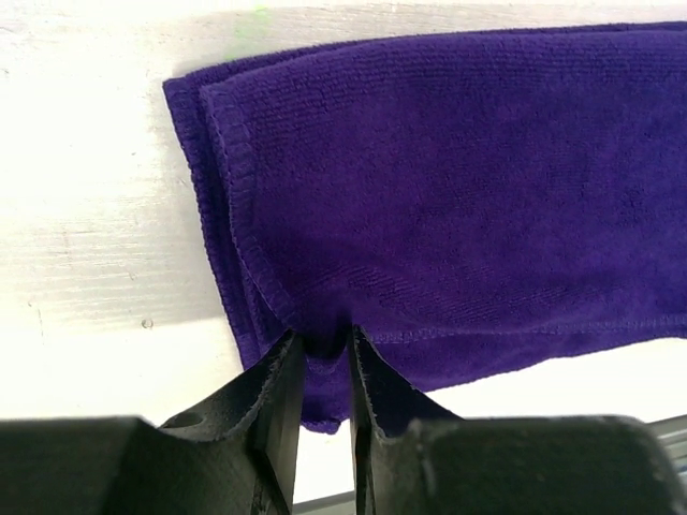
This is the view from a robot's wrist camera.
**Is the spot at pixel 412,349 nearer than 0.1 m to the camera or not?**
no

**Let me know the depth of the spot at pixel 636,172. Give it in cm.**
about 15.6 cm

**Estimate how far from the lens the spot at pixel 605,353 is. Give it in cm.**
about 24.2 cm

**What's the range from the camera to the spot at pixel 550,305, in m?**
about 0.178 m

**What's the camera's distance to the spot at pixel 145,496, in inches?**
about 1.3 in

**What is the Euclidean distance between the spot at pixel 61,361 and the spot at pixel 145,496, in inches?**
about 5.8 in

